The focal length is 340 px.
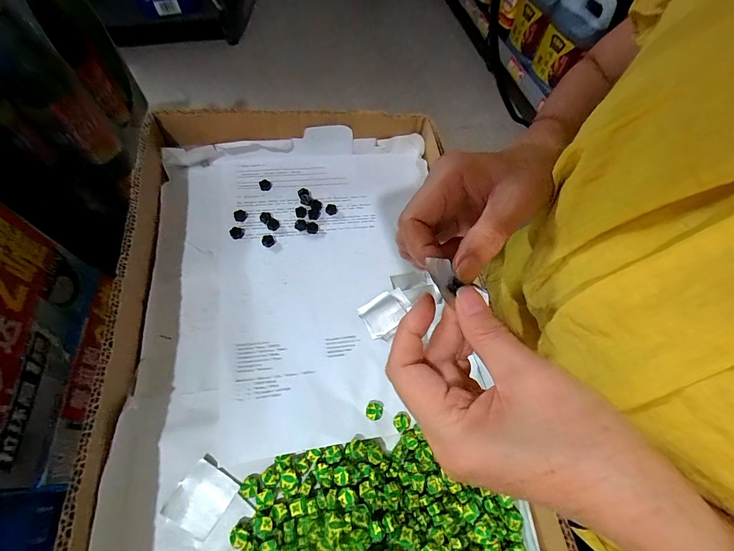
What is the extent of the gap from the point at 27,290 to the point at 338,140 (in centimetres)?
38.1

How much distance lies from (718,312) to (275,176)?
14.09 inches

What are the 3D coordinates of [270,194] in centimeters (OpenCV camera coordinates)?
(-10.3, -8.5, 36.1)

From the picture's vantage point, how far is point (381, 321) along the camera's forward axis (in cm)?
31.1

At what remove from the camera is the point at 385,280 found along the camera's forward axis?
1.086 ft

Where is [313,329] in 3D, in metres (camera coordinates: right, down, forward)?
(-0.047, 0.047, 0.302)

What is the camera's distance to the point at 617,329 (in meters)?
0.155

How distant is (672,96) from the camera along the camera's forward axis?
0.157m

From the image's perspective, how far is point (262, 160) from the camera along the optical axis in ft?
1.234

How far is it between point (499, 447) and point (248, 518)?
0.187 m

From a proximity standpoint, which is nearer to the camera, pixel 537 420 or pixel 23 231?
pixel 537 420

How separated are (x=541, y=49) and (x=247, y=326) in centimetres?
101.4

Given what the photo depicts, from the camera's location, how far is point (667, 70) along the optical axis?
0.533 feet

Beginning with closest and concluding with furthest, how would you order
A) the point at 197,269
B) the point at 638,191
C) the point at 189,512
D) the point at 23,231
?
the point at 638,191, the point at 189,512, the point at 197,269, the point at 23,231

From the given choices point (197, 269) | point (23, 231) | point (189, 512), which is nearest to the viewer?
point (189, 512)

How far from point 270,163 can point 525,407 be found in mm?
342

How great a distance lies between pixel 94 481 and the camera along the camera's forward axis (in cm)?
19.0

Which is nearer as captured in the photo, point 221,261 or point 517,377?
point 517,377

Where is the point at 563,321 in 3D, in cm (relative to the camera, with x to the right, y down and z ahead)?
(10.7, 2.5, 18.6)

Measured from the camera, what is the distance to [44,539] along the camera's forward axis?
0.453 meters

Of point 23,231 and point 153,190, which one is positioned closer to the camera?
point 153,190

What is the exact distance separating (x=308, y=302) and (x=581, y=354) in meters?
0.216

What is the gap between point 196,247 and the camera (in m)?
0.318
